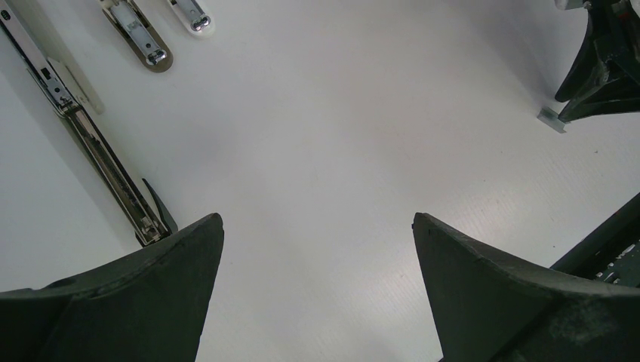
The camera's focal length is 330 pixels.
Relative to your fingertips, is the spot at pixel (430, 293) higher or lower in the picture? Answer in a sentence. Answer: In the picture, the spot at pixel (430, 293) appears lower than the fingertips.
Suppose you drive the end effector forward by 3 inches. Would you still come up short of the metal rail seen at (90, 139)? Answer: Yep.
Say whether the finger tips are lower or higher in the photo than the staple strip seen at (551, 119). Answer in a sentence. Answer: The finger tips are lower in the photo.
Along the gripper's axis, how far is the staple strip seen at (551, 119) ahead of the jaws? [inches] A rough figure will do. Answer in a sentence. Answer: Looking down the gripper's axis, the fingertips are behind the staple strip seen at (551, 119) by 8 inches.
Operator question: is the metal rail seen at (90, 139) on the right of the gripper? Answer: Nope.
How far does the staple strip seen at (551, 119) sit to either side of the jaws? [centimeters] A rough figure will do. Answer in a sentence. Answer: The lateral move that lines the hand up with the staple strip seen at (551, 119) is 26 centimeters right.
